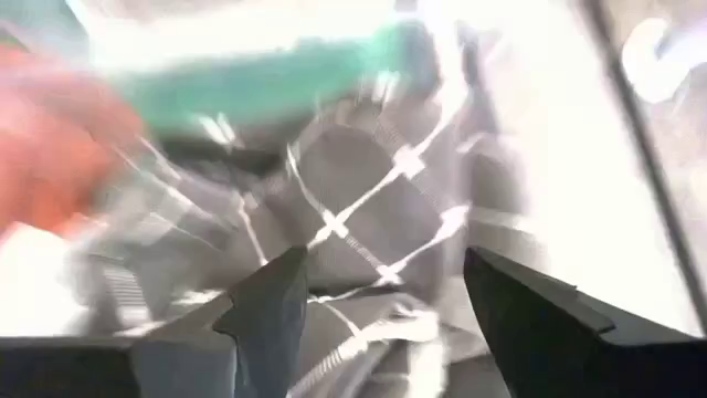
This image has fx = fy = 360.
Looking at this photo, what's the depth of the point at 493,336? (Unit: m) 0.090 metres.
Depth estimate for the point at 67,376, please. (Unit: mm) The camera is 35 millimetres from the point at 67,376.
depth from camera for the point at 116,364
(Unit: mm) I'd estimate 34 millimetres.
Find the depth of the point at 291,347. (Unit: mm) About 84 millimetres from the camera.
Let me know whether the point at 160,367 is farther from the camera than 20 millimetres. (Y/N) Y.
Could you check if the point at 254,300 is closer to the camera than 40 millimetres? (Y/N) N.
